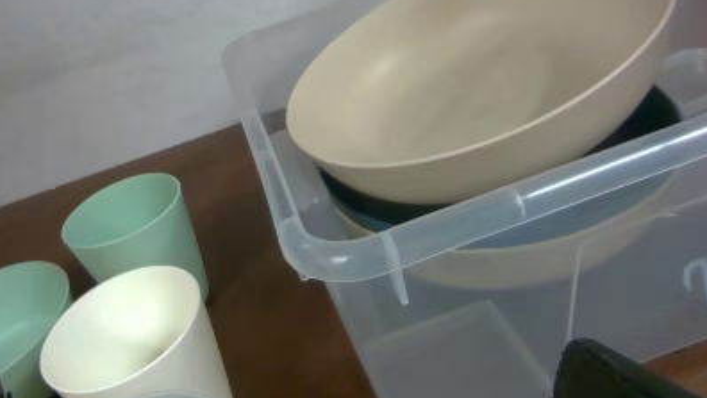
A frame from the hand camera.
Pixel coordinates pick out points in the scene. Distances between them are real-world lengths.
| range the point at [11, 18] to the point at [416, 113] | 40.7 centimeters |
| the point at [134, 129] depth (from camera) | 59.1 centimeters |
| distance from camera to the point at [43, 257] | 48.2 centimeters |
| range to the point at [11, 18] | 51.2 centimeters |
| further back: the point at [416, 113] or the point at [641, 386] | the point at [416, 113] |
